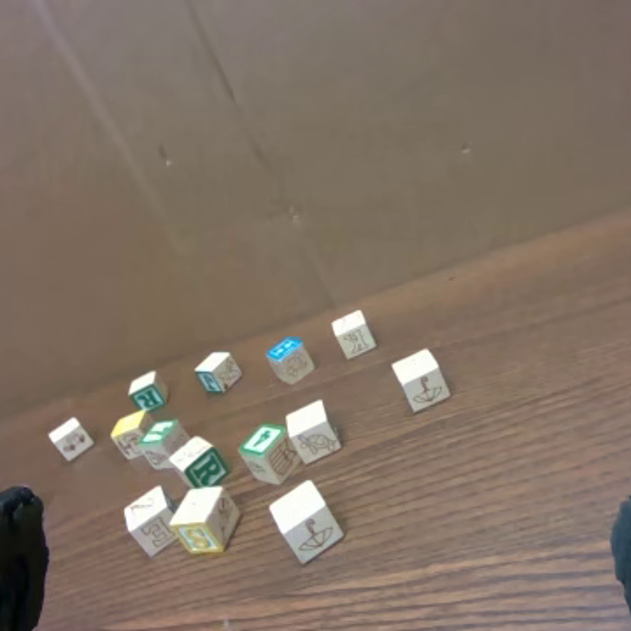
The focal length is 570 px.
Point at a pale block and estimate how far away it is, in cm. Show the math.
Pixel: (311, 531)
Endpoints: (287, 493), (323, 549)
Size in the image = √((323 - 287)² + (549 - 493)²) = 67 px
Actual size ≈ 3.9 cm
Distance from the camera = focal length × actual size / size in the image = 570 × 3.9 / 67 = 33.2 cm
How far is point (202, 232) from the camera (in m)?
0.636
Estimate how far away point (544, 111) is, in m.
0.529
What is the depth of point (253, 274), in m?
0.652
